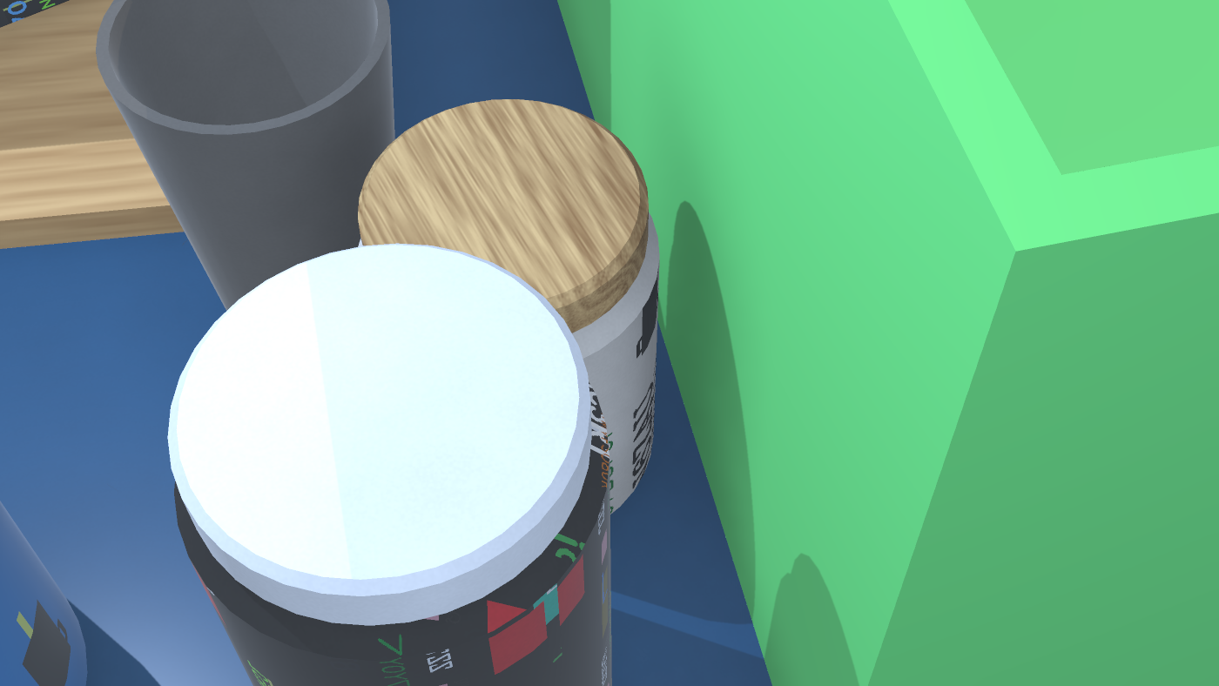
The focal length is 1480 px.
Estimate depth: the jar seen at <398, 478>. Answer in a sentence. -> Its depth is about 251 mm.
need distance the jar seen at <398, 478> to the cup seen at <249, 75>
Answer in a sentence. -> The distance is about 194 mm.
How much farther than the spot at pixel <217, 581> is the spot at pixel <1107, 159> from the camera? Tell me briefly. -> Roughly 221 mm.
